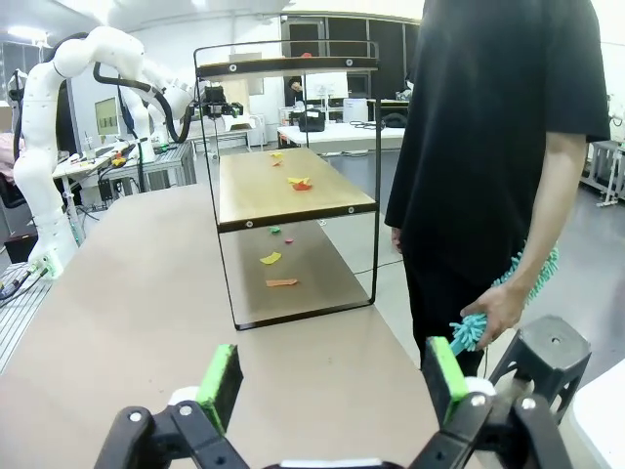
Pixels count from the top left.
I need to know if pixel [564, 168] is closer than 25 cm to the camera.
no
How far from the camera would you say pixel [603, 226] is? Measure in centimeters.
approx. 259.1 cm
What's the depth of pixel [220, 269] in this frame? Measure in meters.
approx. 0.632 m
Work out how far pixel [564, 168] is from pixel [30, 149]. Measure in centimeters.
approx. 123.8 cm
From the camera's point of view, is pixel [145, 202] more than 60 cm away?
yes
